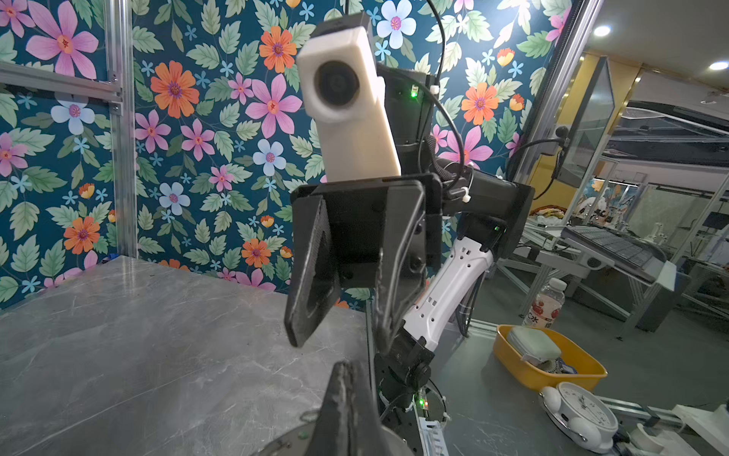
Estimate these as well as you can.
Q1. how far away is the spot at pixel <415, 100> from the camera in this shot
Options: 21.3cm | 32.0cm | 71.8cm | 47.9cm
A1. 21.3cm

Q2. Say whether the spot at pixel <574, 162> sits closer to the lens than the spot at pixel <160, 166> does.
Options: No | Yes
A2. Yes

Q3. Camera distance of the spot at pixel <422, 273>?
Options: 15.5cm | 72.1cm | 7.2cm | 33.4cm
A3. 15.5cm

